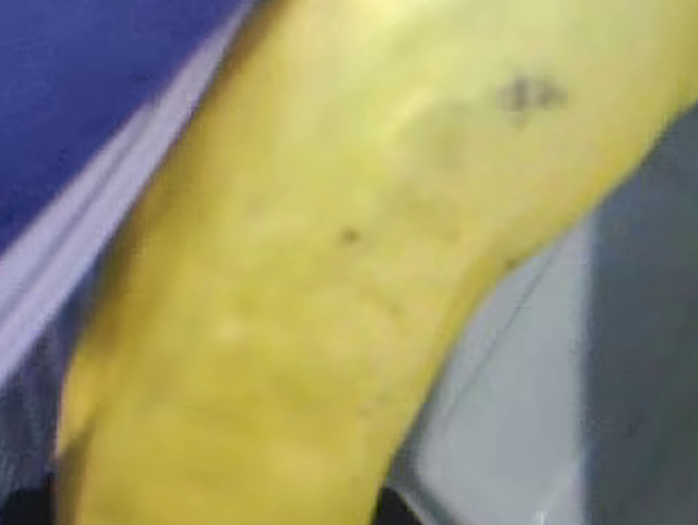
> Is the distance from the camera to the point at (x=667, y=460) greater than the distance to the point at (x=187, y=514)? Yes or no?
yes
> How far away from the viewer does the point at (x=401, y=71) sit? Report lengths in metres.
0.091
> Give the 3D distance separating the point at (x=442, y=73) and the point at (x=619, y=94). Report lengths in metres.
0.016
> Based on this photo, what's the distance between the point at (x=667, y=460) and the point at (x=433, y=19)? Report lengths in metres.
0.148
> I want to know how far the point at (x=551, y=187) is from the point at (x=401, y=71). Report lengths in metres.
0.017
